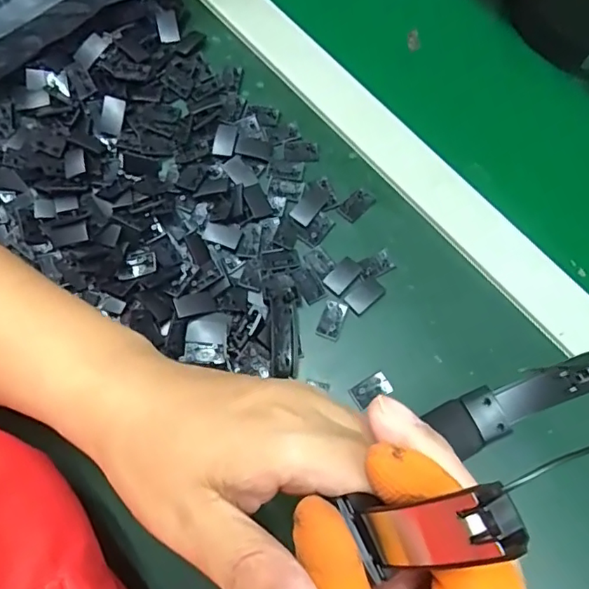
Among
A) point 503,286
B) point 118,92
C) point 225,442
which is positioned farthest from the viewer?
point 118,92

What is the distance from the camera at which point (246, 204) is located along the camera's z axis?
37.6 cm

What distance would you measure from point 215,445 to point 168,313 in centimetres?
18.8

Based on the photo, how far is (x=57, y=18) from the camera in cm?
39.0

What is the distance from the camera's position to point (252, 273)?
14.41 inches

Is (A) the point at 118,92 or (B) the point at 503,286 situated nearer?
(B) the point at 503,286

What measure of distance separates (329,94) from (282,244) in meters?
0.129

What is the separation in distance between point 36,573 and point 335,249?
0.826 feet

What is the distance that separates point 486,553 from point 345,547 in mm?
42

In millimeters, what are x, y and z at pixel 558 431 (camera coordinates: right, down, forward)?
(163, 85, 336)

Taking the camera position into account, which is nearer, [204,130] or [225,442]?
[225,442]

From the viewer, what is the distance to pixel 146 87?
0.407 meters

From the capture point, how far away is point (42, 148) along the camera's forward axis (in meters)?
0.386

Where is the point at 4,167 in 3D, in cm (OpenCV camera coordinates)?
(-20.6, -9.0, 38.6)

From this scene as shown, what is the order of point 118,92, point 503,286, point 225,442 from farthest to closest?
point 118,92, point 503,286, point 225,442

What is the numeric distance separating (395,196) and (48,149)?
0.249m

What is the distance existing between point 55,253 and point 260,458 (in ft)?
0.854

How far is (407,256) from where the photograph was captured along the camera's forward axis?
374 millimetres

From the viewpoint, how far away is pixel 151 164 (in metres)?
0.392

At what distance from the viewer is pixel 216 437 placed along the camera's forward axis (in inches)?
6.88

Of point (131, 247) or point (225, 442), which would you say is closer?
point (225, 442)

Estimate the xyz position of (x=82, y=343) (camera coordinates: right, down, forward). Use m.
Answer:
(-0.088, 0.021, 0.225)

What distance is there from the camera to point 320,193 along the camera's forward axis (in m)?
0.387
